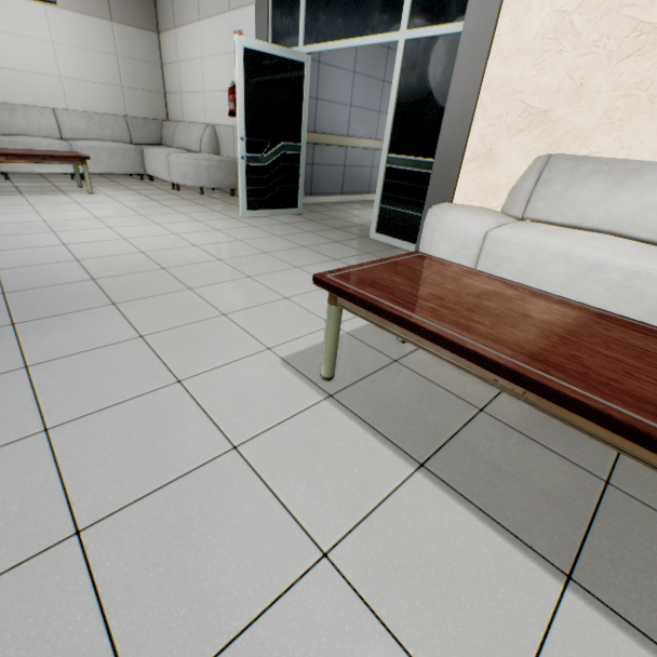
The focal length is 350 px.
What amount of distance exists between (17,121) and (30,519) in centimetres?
774

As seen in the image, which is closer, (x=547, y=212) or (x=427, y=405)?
(x=427, y=405)

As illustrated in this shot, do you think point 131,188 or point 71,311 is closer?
point 71,311

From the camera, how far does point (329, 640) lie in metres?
0.82

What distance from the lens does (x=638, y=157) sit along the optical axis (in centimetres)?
245

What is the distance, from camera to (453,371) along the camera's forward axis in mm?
1895

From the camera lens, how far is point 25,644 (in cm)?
76

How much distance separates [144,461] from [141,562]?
350 millimetres

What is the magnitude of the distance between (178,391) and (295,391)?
521 millimetres

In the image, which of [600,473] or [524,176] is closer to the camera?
[600,473]

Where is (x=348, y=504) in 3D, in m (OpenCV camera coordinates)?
(0.07, 0.58, 1.14)

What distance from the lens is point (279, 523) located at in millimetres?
1060

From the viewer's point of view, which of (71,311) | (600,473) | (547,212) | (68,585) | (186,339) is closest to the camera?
(68,585)

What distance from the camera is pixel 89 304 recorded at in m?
2.18

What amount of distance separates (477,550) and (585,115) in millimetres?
3100

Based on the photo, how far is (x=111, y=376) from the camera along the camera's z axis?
1.59m

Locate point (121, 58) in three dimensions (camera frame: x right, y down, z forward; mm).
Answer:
(-3991, -5193, 6627)

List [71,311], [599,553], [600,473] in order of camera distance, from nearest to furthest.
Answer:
[599,553], [600,473], [71,311]

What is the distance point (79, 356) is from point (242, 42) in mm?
4023

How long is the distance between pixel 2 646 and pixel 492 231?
113 inches

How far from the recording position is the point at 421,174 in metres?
3.72

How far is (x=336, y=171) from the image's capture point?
6.57m

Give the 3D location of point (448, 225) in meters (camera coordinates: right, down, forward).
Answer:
(0.94, -0.80, 2.71)
